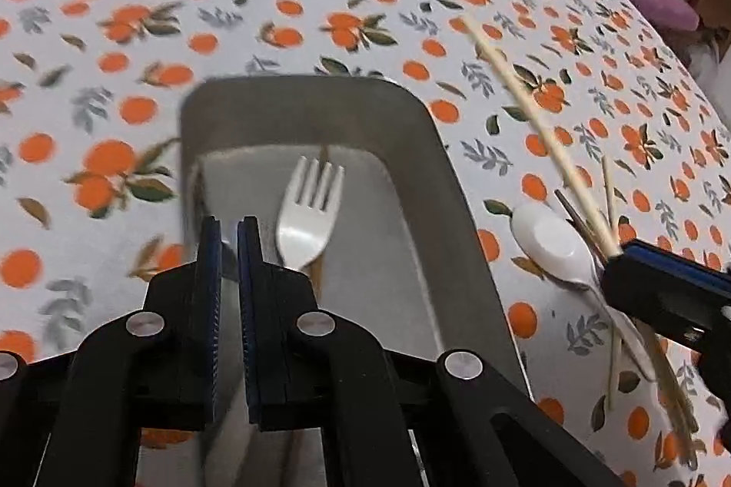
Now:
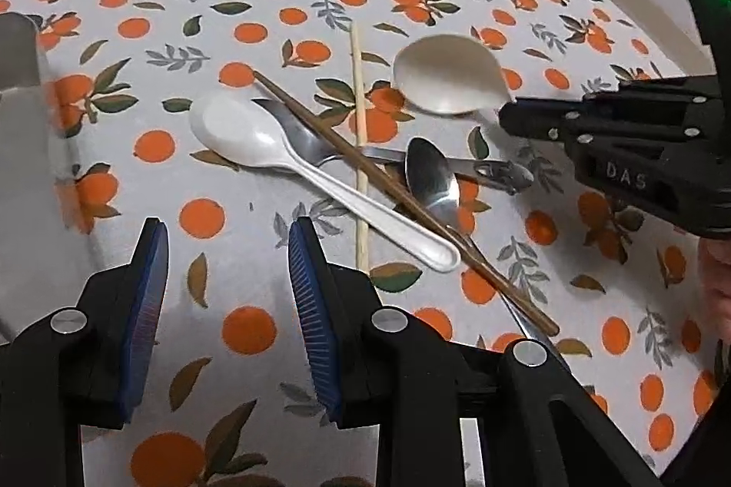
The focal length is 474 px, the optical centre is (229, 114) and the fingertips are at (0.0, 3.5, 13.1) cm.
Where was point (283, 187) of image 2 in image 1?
[572, 300]
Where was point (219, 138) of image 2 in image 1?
[546, 251]
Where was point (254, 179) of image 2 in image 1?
[554, 289]
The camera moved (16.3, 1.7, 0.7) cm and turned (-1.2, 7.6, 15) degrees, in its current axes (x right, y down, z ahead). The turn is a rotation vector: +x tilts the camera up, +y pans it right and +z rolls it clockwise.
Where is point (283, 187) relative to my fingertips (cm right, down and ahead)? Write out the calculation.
In image 1: (572, 300)
Lens distortion: too large to triangulate
Depth by eye: about 22.5 cm
Right of the camera = (x - centre x) * depth / focal length = (283 - 229) * 22.5 / 474 = 2.6 cm
Down from the camera = (y - centre y) * depth / focal length = (187 - 114) * 22.5 / 474 = 3.5 cm
Offset = (right, down, depth) - fingertips = (2.6, 3.5, 22.5) - (0.0, 3.5, 13.1) = (2.6, 0.0, 9.4) cm
Would the fingertips close on that exact spot? no
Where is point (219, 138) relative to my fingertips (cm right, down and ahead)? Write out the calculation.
In image 1: (546, 251)
Lens distortion: too large to triangulate
Depth by eye: about 23.5 cm
Right of the camera = (x - centre x) * depth / focal length = (219 - 229) * 23.5 / 474 = -0.5 cm
Down from the camera = (y - centre y) * depth / focal length = (138 - 114) * 23.5 / 474 = 1.2 cm
Offset = (right, down, depth) - fingertips = (-0.5, 1.2, 23.5) - (0.0, 3.5, 13.1) = (-0.5, -2.3, 10.4) cm
Would the fingertips close on that exact spot? no
